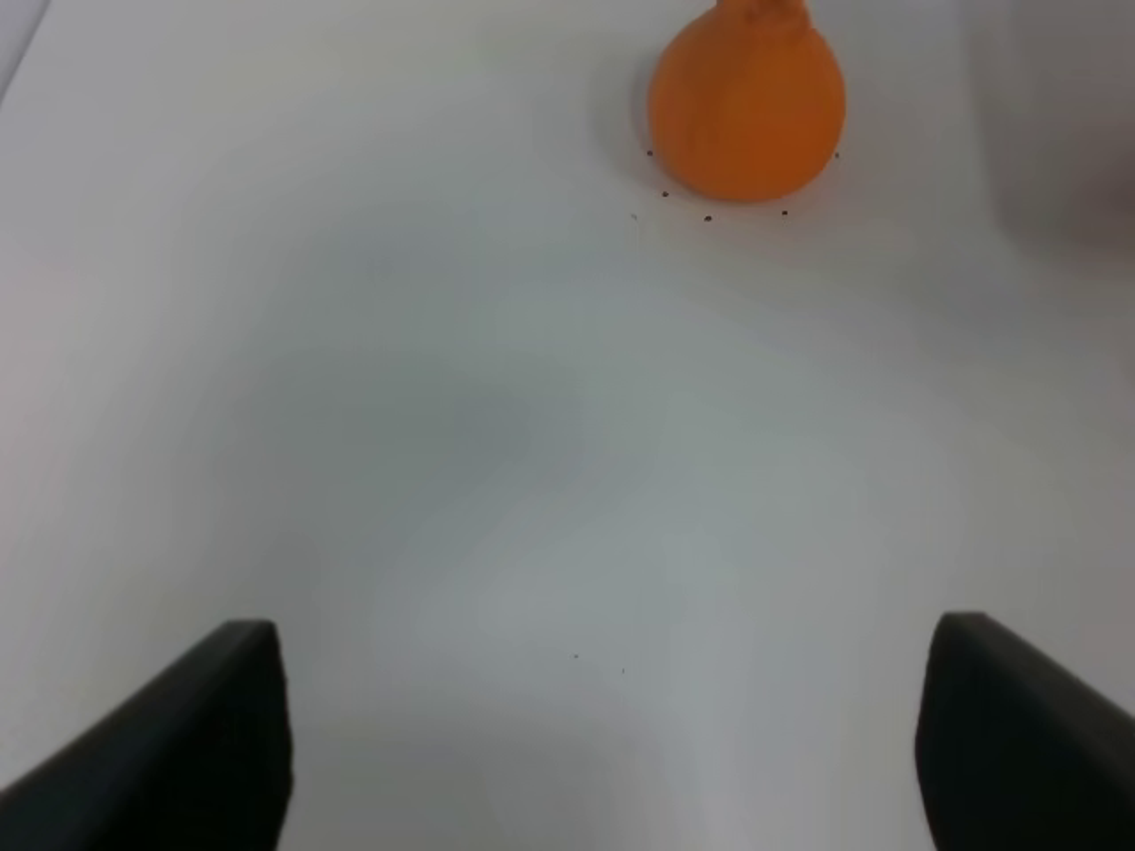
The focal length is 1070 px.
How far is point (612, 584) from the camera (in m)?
0.381
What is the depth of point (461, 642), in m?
0.371
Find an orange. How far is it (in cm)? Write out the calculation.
Position in the image: (745, 107)
Edges: (648, 101), (845, 101)
Apparent size = 845 - 648 = 197 px
Actual size ≈ 8.2 cm
Distance = focal length * actual size / apparent size = 1070 * 8.2 / 197 = 44.5 cm
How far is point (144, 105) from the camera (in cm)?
52.2
